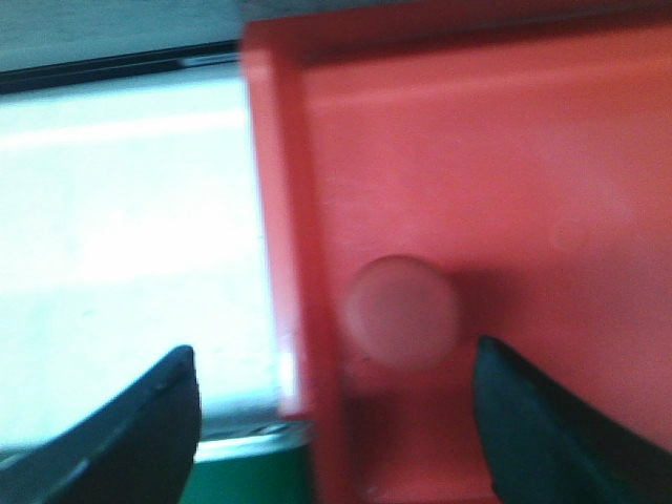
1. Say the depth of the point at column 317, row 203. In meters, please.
0.246 meters
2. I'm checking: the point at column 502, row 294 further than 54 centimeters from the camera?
nope
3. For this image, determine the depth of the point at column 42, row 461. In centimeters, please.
7.1 centimeters
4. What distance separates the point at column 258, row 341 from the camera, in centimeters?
24.3 centimeters
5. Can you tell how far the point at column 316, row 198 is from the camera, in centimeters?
24.6 centimeters
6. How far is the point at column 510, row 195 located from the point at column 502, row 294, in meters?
0.047 meters
